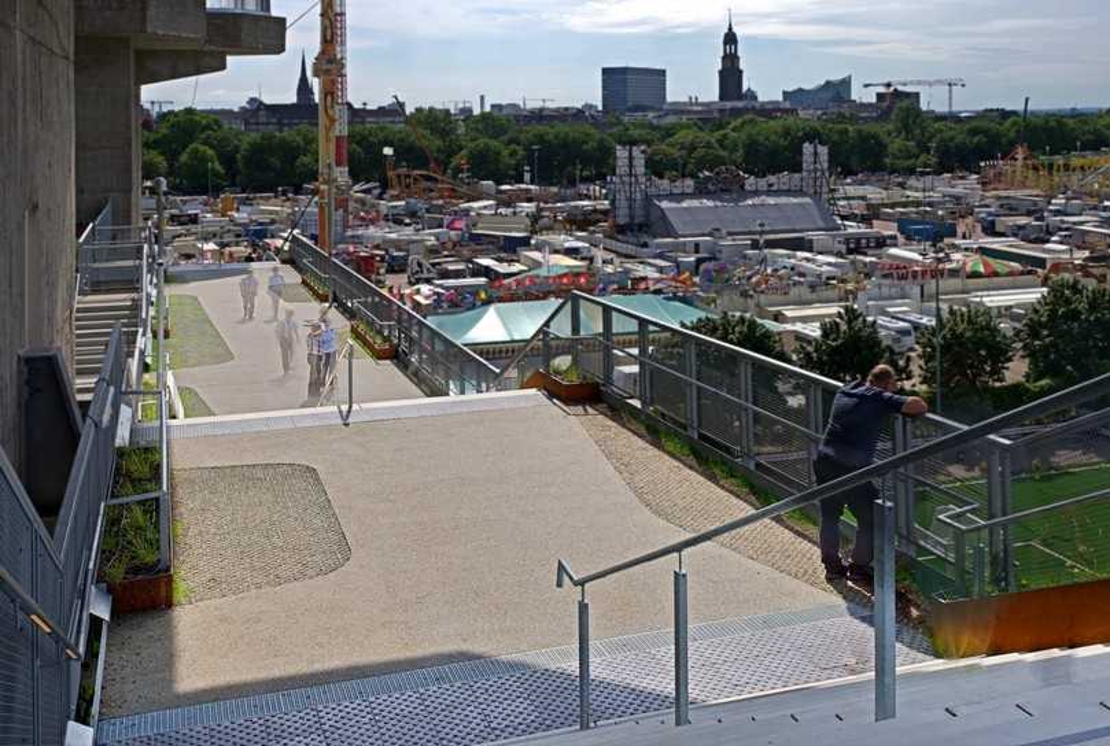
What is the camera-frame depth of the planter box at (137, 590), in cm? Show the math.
Edge pixels: (111, 598), (173, 589)
Physical size across the line of sight ≈ 31.9 cm
Size in the image = sqrt((173 - 111)^2 + (598 - 589)^2) = 63 px
Focal length ≈ 1330 px
Distance = focal length * physical size / size in the image = 1330 * 31.9 / 63 = 673.4 cm
